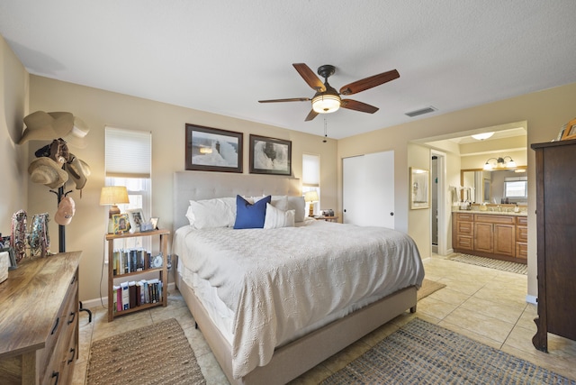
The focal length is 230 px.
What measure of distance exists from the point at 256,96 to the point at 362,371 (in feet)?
9.92

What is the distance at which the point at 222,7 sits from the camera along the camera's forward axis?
161 centimetres

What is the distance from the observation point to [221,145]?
12.1 ft

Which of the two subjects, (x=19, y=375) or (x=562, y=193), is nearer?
(x=19, y=375)

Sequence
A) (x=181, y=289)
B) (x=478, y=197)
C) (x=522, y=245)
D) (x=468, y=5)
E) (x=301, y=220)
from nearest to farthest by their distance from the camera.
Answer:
1. (x=468, y=5)
2. (x=181, y=289)
3. (x=301, y=220)
4. (x=522, y=245)
5. (x=478, y=197)

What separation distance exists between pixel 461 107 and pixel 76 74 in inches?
191

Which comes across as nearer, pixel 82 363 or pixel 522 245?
pixel 82 363

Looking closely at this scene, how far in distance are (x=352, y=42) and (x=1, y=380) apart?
2599 mm

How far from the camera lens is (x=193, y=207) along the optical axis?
302 centimetres

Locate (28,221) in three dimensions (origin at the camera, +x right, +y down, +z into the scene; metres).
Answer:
(-2.59, 0.29, 2.34)

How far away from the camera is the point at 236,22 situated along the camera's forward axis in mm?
1755

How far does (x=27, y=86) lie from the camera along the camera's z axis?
2404mm

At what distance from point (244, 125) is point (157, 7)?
2.35 m

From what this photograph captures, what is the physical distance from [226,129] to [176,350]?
2932 millimetres

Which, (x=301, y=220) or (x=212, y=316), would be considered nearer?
(x=212, y=316)

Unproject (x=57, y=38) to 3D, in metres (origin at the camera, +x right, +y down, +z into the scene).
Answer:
(-1.89, -1.26, 1.92)

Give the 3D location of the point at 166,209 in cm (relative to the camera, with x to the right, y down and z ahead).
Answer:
(-166, 23, 322)

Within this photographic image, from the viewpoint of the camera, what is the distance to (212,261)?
5.76ft

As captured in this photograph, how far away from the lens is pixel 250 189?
151 inches

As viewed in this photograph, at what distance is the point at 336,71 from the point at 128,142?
2.65 meters

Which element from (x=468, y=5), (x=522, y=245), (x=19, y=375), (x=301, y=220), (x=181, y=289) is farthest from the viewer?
(x=522, y=245)

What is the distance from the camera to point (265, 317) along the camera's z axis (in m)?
1.36

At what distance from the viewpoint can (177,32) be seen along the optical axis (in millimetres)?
1860
